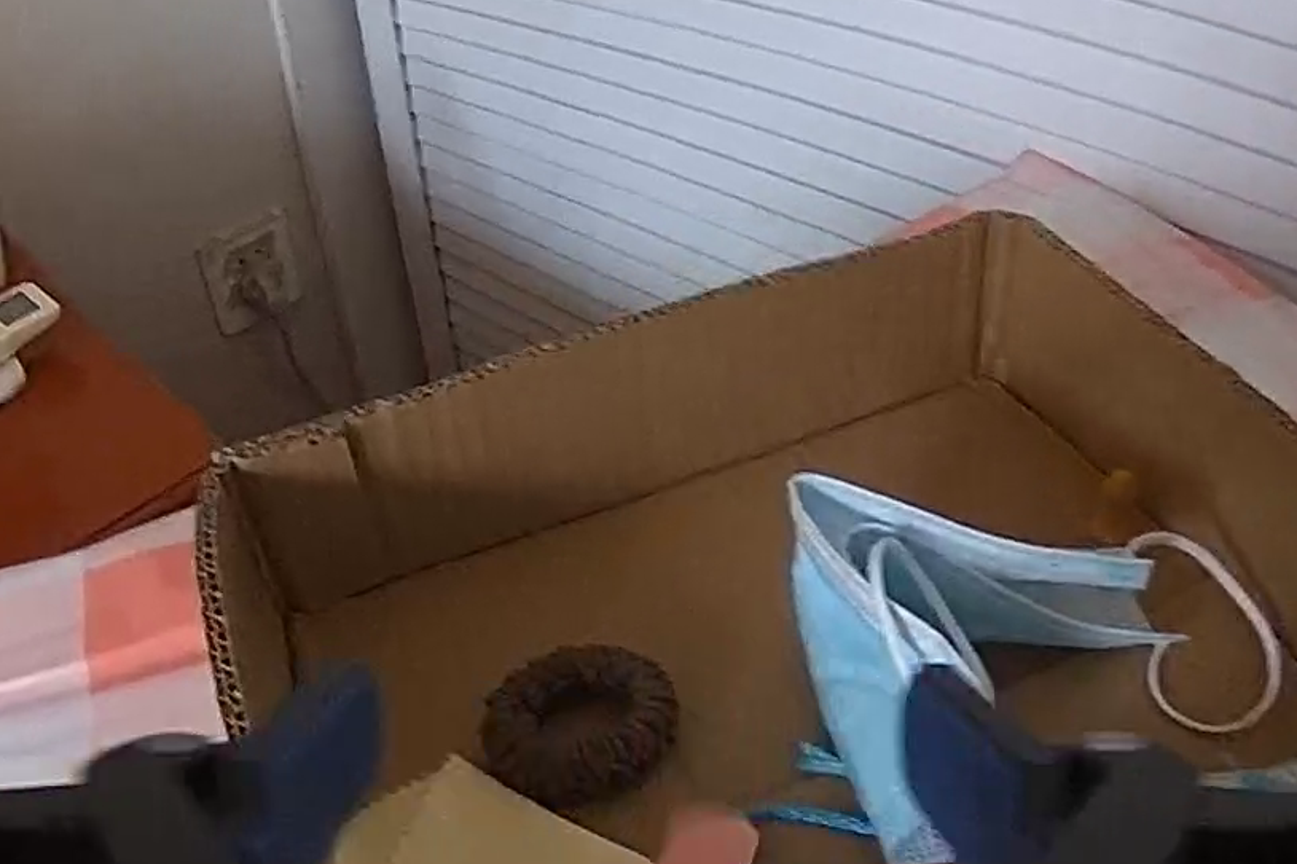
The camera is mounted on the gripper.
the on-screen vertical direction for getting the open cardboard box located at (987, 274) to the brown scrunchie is down
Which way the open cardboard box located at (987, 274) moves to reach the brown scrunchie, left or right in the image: left.
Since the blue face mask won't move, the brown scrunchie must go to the right in the image to meet it.
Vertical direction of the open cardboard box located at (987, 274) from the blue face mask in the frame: up
